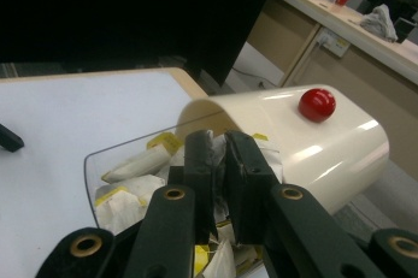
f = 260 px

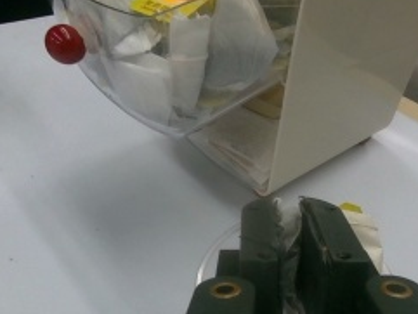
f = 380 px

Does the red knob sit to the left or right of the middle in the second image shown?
left
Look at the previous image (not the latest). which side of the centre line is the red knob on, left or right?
right
